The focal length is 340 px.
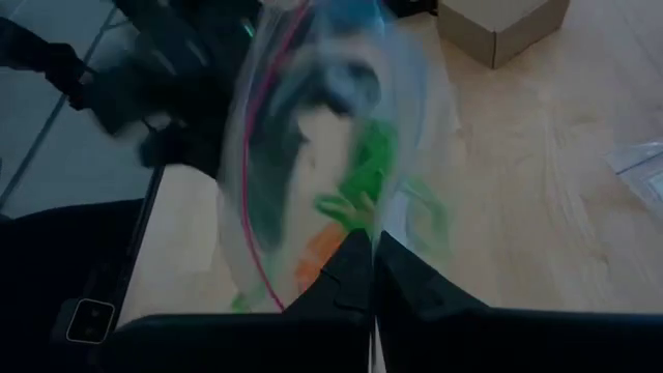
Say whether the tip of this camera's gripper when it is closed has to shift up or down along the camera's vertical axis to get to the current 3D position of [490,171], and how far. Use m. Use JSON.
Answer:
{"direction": "up", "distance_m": 0.036}

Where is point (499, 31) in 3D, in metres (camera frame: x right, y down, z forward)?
(0.181, -0.171, 0.362)

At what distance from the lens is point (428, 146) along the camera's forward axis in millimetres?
379

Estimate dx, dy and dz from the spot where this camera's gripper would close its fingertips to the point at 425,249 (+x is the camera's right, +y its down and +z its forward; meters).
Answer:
(0.078, 0.040, 0.215)

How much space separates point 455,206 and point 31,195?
2386 millimetres

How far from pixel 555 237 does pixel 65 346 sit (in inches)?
19.28

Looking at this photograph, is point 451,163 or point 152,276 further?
point 152,276

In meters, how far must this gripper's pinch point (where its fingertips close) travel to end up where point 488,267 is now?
0.234

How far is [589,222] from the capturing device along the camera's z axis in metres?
0.290

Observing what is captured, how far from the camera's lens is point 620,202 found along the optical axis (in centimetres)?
29.0

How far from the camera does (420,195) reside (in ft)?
1.161

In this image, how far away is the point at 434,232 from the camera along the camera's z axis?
32.9 cm

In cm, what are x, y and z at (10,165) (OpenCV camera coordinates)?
(-204.8, -14.6, 210.5)

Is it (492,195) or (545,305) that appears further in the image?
(492,195)

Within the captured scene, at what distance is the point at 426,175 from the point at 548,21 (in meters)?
0.236

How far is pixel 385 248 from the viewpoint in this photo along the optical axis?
8.8 cm

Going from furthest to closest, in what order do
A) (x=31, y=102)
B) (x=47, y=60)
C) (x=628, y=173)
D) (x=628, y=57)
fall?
(x=31, y=102), (x=47, y=60), (x=628, y=57), (x=628, y=173)

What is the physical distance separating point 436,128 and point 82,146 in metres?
2.250

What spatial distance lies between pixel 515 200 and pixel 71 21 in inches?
148.77

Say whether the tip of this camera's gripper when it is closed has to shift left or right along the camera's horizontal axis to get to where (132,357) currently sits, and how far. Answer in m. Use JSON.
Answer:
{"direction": "left", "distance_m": 0.033}

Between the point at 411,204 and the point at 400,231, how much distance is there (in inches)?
1.26

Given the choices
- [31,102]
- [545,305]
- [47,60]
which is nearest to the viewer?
[545,305]

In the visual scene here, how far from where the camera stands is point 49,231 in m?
0.533

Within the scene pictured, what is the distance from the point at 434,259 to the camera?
1.039ft

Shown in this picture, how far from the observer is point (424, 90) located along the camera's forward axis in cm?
42.1

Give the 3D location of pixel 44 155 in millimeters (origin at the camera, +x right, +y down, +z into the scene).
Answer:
(-1782, -199, 2039)

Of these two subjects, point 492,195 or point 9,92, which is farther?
point 9,92
